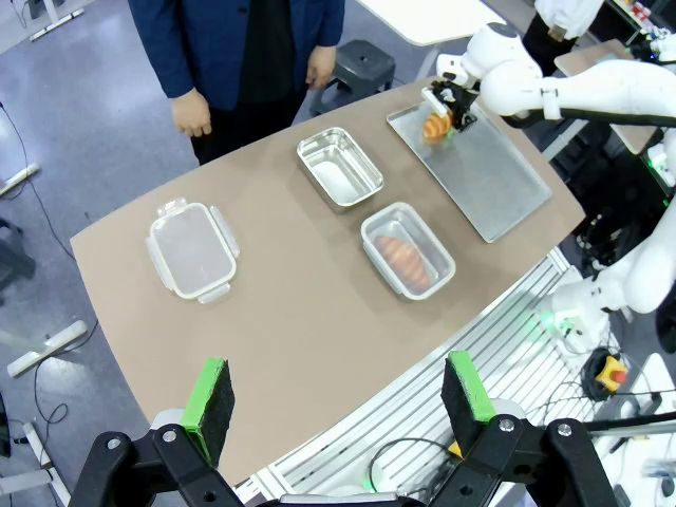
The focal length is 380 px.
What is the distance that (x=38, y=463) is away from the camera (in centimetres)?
116.0

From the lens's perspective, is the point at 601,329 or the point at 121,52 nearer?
the point at 601,329

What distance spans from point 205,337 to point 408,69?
2.270 meters

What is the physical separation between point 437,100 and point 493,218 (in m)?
0.311

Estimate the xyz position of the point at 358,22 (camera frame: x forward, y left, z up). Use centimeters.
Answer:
(240.3, -15.0, 170.7)

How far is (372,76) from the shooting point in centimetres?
163.1

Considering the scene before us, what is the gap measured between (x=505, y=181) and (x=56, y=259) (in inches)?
74.24

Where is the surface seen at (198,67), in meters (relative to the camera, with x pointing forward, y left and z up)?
(0.726, 0.304, 0.419)

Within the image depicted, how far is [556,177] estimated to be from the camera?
98.4 cm

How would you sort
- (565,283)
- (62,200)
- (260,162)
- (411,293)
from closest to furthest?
(411,293) → (260,162) → (565,283) → (62,200)

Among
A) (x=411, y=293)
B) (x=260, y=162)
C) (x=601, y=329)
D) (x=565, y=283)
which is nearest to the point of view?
(x=411, y=293)

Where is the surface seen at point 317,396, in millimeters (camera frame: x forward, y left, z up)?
(668, 37, -250)

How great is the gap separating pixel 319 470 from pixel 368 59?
170.6 centimetres

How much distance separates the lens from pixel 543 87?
59.6 cm

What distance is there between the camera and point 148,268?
2.284ft

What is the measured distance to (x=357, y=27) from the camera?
7.789ft

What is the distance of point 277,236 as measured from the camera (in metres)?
0.767

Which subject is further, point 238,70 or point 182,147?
point 182,147

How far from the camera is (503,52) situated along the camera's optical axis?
0.649 m

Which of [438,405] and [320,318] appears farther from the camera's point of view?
[438,405]

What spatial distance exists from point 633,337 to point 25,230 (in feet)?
11.886

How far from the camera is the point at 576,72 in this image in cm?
149.3

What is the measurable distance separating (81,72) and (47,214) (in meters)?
1.069
